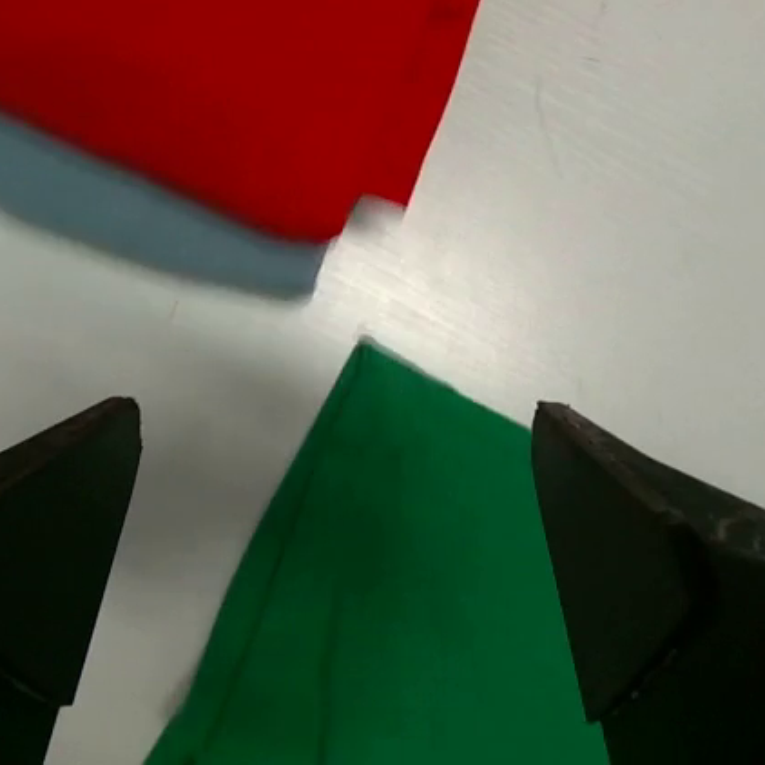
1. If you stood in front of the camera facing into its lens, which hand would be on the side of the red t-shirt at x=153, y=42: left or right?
right
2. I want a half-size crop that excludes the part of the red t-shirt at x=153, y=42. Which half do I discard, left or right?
left
